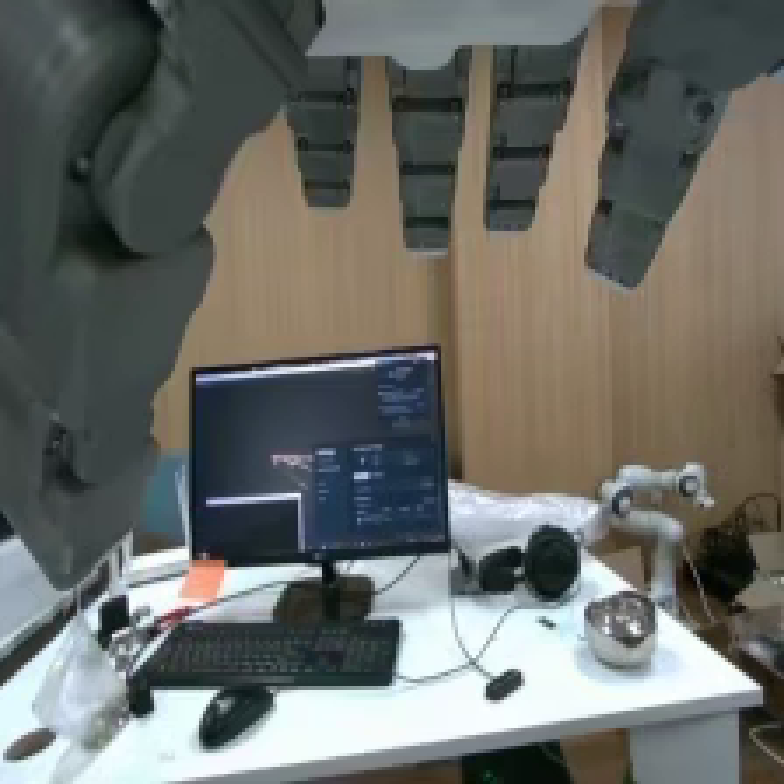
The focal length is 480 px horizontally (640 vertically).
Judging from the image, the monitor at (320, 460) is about 0.539 m long.
